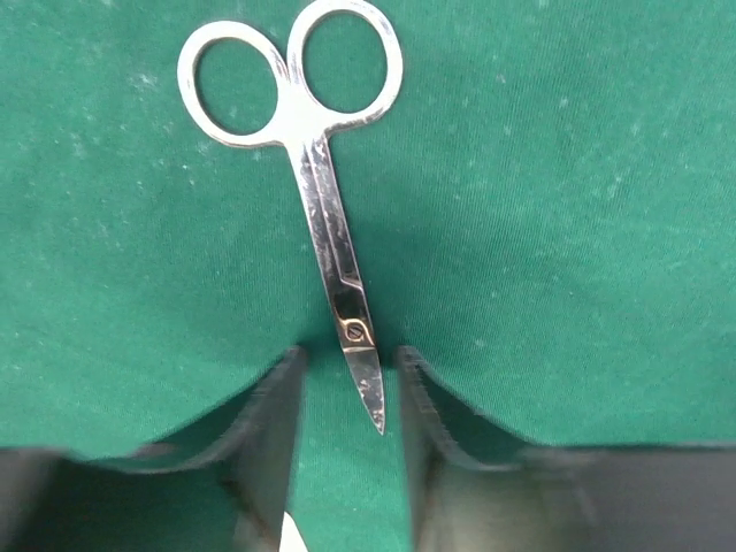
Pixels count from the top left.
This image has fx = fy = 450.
The range from the camera to the spot at [358, 472] is 0.176 metres.
The range from the camera to the spot at [438, 125] is 0.113 metres.
The range from the camera to the scissors at [324, 219] is 0.125 metres.
The range from the camera to the spot at [45, 108] is 0.111 metres.
The range from the camera to the spot at [294, 283] is 0.135 metres.
The range from the camera to the spot at [375, 140] is 0.115 metres.
The camera sees the spot at [382, 381] at a depth of 0.153 metres.
The Euclidean distance from the scissors at [324, 219] to the spot at [45, 108] measures 0.075 metres.
